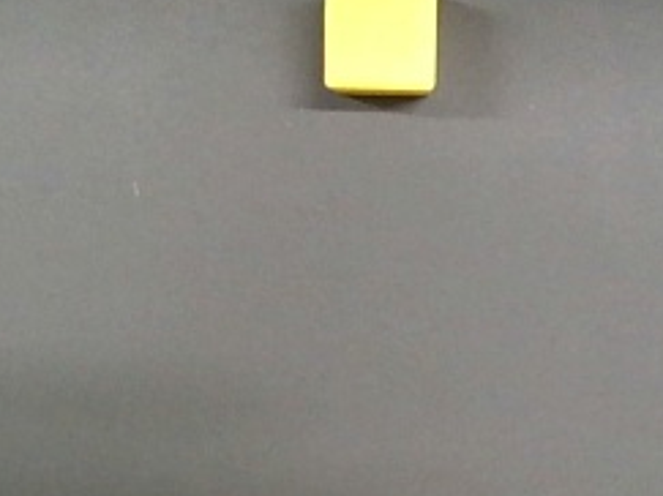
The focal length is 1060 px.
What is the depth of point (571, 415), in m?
0.542
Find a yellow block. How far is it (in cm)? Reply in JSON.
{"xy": [377, 14], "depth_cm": 47.6}
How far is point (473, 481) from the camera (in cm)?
54.7
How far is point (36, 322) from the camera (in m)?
0.539
